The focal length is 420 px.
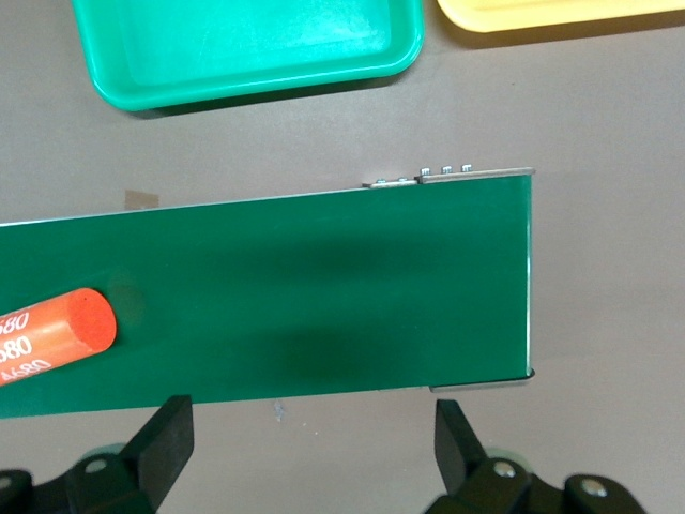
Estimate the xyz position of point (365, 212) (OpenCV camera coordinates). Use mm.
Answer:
(14, -31, 282)

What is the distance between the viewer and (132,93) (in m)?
0.317

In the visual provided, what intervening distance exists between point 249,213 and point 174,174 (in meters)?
0.110

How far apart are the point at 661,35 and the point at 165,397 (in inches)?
18.55

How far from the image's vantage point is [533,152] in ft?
1.117

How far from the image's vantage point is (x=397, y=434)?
15.56 inches

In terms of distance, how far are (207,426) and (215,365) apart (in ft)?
0.426

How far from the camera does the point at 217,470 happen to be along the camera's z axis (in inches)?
15.97

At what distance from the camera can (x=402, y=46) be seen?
30.8cm

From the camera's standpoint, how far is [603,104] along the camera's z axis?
1.087 feet

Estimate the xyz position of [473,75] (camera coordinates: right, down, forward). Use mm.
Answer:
(102, -146, 328)

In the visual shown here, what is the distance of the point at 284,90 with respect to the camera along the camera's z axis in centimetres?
33.3

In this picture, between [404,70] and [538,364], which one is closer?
[404,70]

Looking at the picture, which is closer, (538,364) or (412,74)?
(412,74)

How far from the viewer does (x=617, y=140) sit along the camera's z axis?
1.106 feet

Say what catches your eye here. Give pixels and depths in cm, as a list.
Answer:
- conveyor belt [320,300]: 29.4 cm

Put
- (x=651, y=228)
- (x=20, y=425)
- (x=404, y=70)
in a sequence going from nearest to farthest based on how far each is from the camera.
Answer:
(x=404, y=70)
(x=651, y=228)
(x=20, y=425)

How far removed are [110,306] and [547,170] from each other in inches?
14.05
